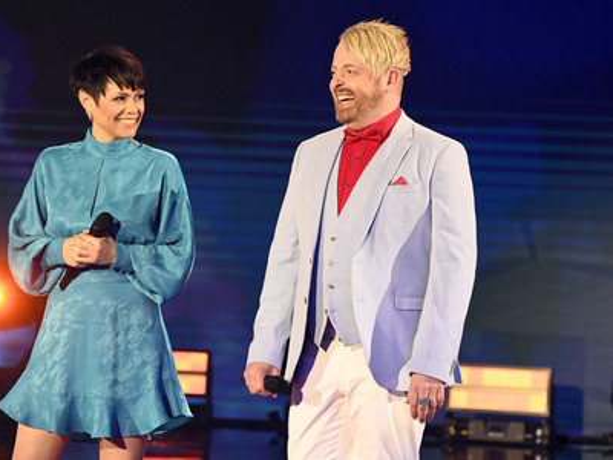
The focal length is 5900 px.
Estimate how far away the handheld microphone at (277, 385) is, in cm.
1520.0
